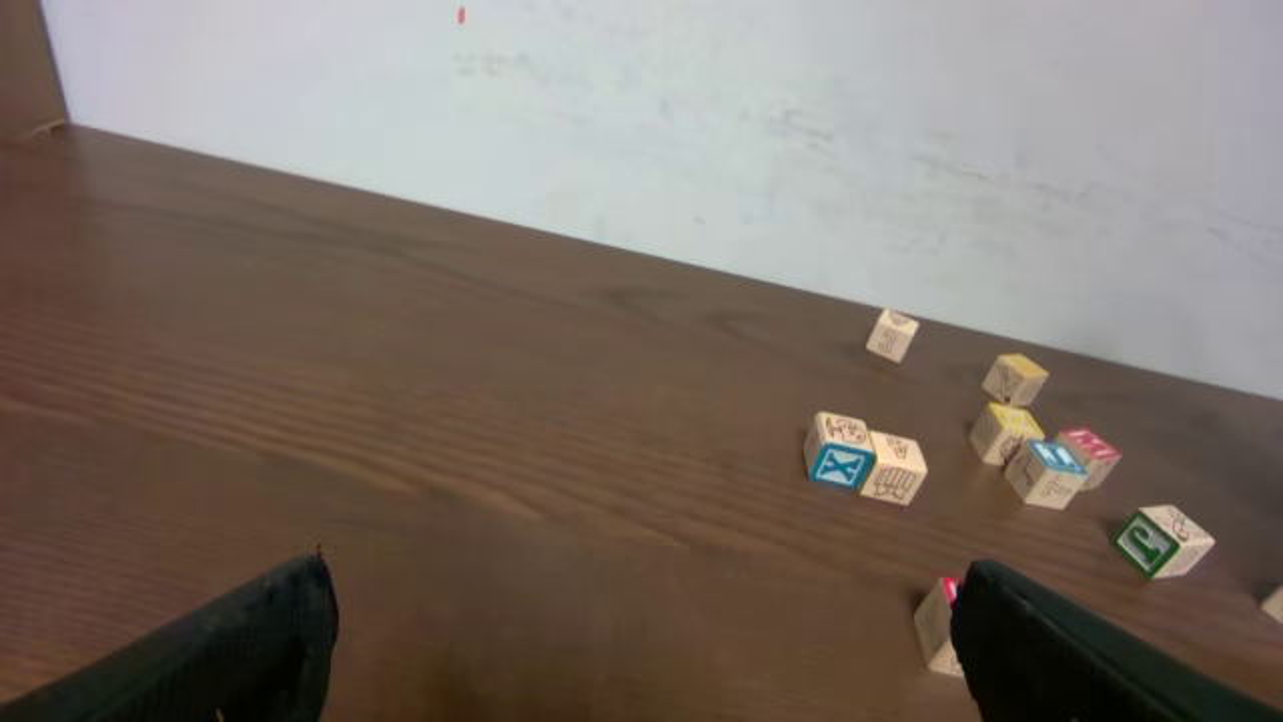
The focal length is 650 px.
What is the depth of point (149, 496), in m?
0.283
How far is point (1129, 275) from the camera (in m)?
0.591
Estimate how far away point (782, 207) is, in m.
0.581
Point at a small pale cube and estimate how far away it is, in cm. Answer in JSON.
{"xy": [1017, 378], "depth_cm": 50.4}
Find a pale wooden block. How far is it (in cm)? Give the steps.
Location: (897, 478)
Edge pixels: (889, 500), (901, 439)
Apparent span = √((901 − 889)² + (500 − 439)²) = 62 px
True span ≈ 3.6 cm
Depth = focal length × true span ÷ apparent span = 650 × 3.6 ÷ 62 = 37.7 cm
